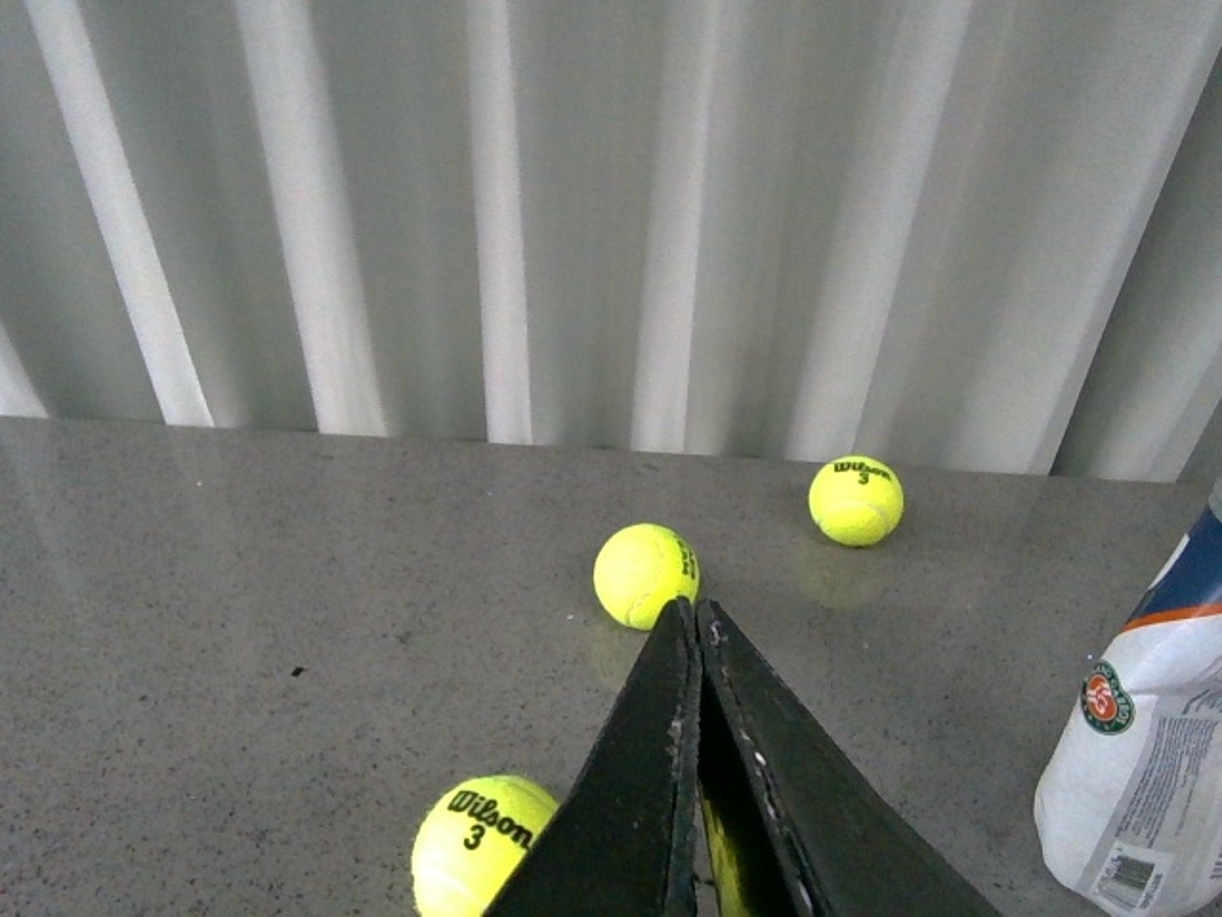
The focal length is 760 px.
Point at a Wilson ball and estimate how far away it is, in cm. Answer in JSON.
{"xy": [854, 497], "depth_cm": 55.6}
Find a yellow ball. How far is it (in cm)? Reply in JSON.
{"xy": [646, 564], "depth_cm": 46.6}
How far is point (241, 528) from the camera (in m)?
0.563
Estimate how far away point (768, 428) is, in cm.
70.1
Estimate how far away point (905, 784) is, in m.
0.406
